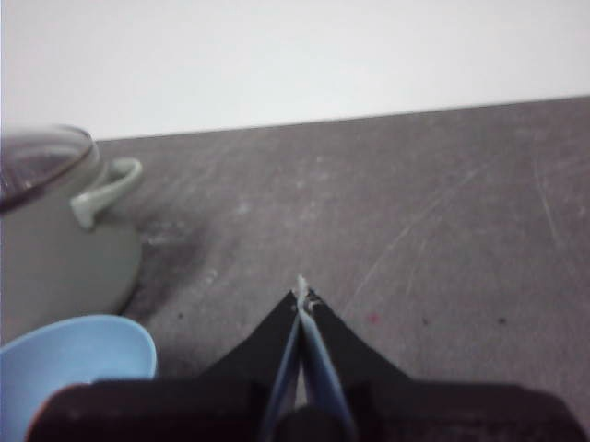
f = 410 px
Tell me how far into the scene pixel column 458, row 192 sits, measured from the camera. Tell me briefly. Answer: Pixel column 458, row 192 sits about 47 cm away.
Does pixel column 433, row 194 or pixel column 547, row 96 sit farther from the camera? Tell me briefly. Answer: Pixel column 547, row 96 sits farther back.
What's the camera's distance to pixel column 287, row 183? Tell me briefly. Answer: Approximately 56 cm.
Length of the straight line joining pixel column 287, row 183 and pixel column 377, row 108? Tell me briefly. Answer: About 30 cm apart.
Out of pixel column 195, row 280 and pixel column 377, row 108, which one is the farther away? Tell me briefly. Answer: Pixel column 377, row 108, it's more distant.
